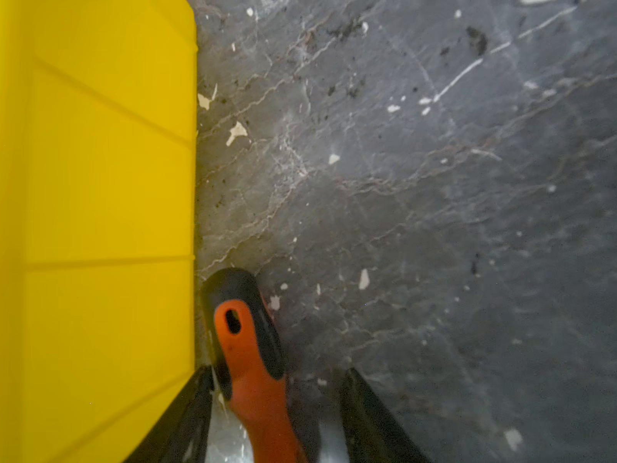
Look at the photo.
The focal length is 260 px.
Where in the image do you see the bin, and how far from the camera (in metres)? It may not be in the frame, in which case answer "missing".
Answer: column 83, row 180, 0.064m
